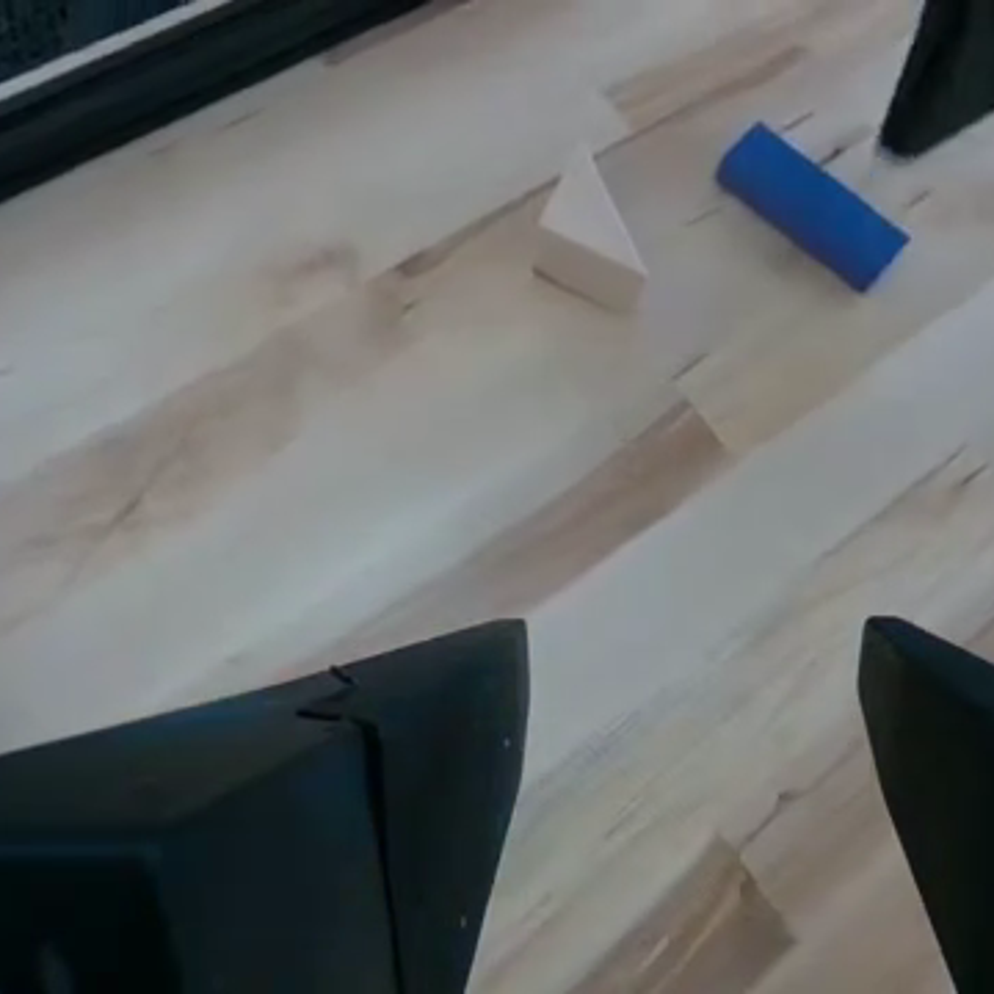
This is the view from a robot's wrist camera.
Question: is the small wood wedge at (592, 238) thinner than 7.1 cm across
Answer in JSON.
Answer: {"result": true}

